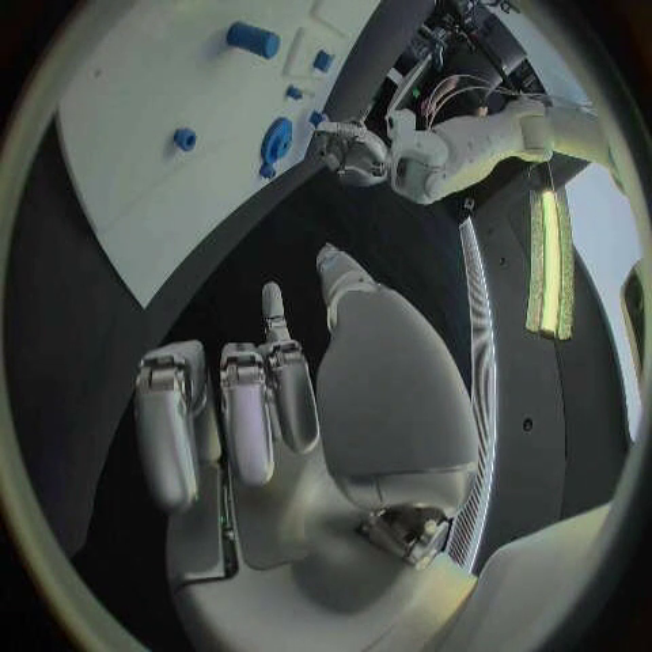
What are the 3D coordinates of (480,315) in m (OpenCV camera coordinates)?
(1.407, -0.065, 1.253)

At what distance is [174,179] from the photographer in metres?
0.113

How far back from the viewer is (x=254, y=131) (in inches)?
6.60

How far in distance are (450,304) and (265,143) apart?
4.785ft

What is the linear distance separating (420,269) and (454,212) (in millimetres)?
1850

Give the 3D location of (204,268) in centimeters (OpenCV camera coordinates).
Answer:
(-19.8, -7.8, 27.1)

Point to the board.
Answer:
[128,148]

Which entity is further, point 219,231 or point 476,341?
point 476,341

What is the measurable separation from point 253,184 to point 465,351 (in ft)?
4.961

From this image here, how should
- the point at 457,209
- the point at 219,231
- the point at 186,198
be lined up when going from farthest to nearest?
the point at 457,209 > the point at 219,231 > the point at 186,198

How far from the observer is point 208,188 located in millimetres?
164

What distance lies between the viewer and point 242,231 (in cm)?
33.7

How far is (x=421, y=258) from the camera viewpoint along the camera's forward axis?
3.899ft

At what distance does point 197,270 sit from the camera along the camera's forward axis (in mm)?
255

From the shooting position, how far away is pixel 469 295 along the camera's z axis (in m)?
1.417

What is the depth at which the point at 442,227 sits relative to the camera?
1.608 m

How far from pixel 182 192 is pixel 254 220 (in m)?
0.240

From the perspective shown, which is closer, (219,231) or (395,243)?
(219,231)
